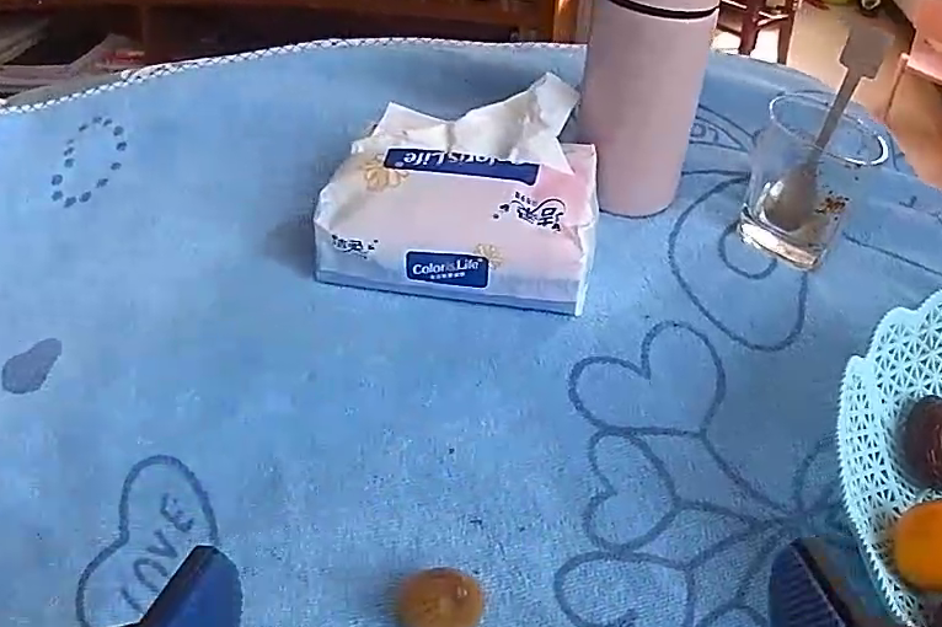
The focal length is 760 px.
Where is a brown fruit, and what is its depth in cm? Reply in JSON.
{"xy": [440, 601], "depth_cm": 23.2}
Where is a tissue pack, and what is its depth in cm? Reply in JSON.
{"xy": [455, 212], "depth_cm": 33.4}
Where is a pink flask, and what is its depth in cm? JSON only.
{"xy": [653, 64], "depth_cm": 35.7}
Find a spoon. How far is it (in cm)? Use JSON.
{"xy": [807, 193], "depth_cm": 37.6}
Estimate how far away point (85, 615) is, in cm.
23.0
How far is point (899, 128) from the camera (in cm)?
249.4
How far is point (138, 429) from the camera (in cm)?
28.9
